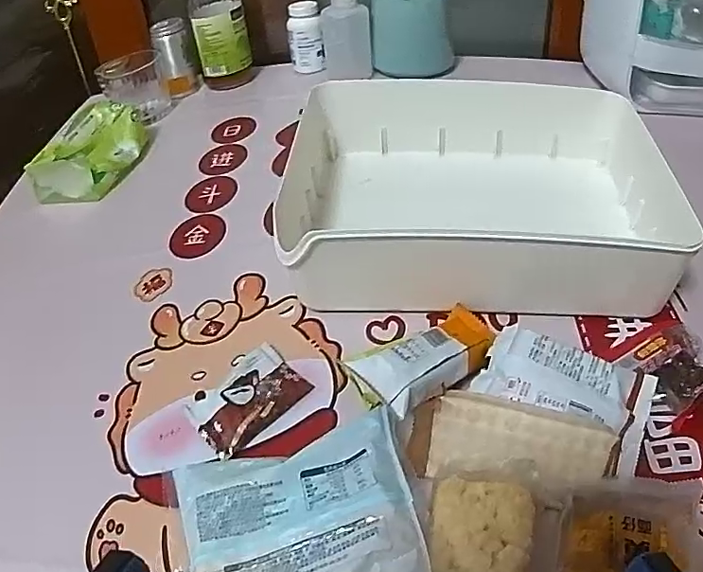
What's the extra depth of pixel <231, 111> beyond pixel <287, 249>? 0.293 m
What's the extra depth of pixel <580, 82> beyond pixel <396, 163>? 0.136 m
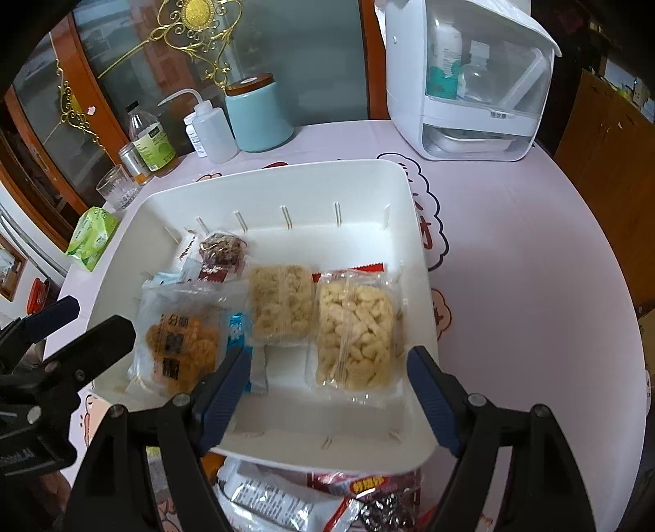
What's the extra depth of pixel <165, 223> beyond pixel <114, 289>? 0.076 m
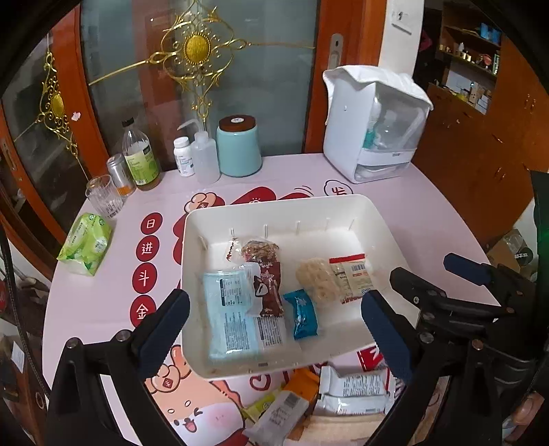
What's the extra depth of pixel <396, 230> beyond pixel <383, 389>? 0.212 m
